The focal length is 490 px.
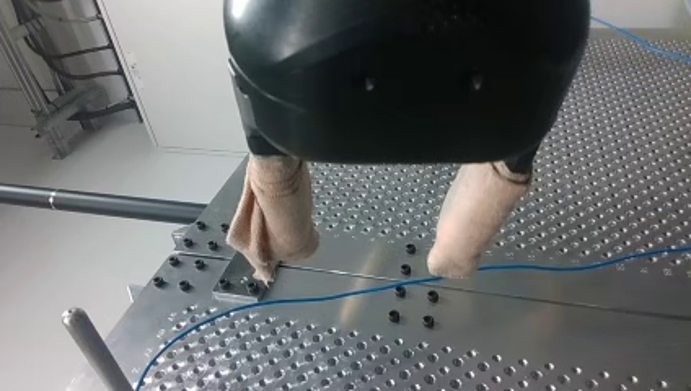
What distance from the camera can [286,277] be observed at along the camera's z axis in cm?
49.4

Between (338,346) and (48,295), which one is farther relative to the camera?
(48,295)

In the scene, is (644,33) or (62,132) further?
(62,132)

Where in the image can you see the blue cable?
(326,298)

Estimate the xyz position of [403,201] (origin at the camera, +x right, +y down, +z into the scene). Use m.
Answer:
(0.061, -0.011, 0.578)

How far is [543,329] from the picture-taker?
1.380 ft

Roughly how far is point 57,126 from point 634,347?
7.345 ft

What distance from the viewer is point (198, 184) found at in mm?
1823

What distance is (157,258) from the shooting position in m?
1.603

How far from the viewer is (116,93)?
2229 millimetres

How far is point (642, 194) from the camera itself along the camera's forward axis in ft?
1.804

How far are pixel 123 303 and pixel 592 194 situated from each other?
132.9 cm

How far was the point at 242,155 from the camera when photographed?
1.963m

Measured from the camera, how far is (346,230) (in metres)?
0.546

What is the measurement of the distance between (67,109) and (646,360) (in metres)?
2.262

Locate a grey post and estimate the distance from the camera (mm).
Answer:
(93, 349), 279 mm

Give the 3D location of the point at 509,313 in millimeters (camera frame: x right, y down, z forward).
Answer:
(139, 90, 436)

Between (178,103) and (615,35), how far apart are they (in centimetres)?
148.5

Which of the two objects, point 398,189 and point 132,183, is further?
point 132,183
